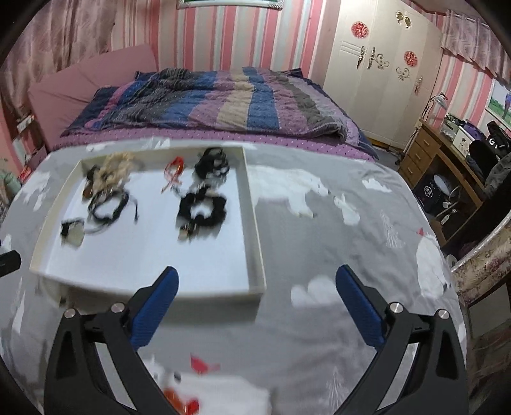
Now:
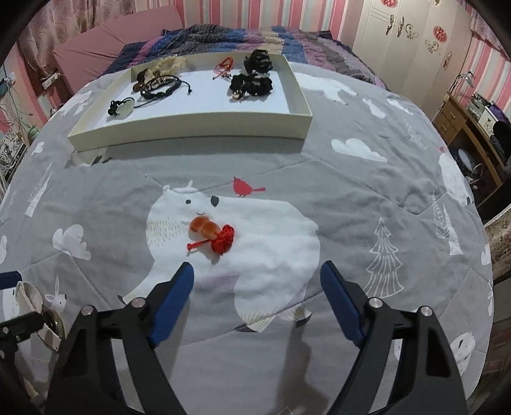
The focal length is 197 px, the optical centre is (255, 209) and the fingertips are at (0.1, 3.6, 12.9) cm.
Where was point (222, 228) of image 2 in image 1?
[189, 402]
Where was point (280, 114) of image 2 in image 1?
[230, 292]
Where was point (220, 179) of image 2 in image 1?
[177, 354]
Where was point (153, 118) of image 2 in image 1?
[97, 283]
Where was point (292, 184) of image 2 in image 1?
[246, 359]
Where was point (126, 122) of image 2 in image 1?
[73, 276]
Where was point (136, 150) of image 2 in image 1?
[97, 305]
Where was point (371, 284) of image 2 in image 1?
out of view
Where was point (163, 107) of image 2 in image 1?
[110, 247]
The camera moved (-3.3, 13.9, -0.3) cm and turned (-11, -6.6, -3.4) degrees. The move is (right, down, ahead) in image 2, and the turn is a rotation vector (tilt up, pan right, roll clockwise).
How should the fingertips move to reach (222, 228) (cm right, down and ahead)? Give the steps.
Match in image 1: (189, 402)
Lens distortion: too large to triangulate
Depth ≈ 15.0 cm
Right of the camera = (x - centre x) × depth / focal length = (222 - 255) × 15.0 / 197 = -2.5 cm
Down from the camera = (y - centre y) × depth / focal length = (228 - 209) × 15.0 / 197 = 1.4 cm
Offset = (right, down, depth) - fingertips = (-2.5, 1.4, 15.0) - (0.1, 3.6, 12.9) = (-2.6, -2.2, 2.1) cm
Would the fingertips close on that exact spot? no
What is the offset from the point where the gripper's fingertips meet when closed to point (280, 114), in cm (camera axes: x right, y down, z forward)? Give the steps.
Match in image 1: (230, 292)
Lens distortion: too large to triangulate
Depth ≈ 18.4 cm
Right of the camera ≈ 2.5 cm
Down from the camera ≈ -9.7 cm
Offset = (right, down, depth) - fingertips = (2.5, -9.7, 18.4) - (0.1, 3.6, 12.9) = (2.4, -13.3, 5.5) cm
Would the fingertips close on that exact spot? no
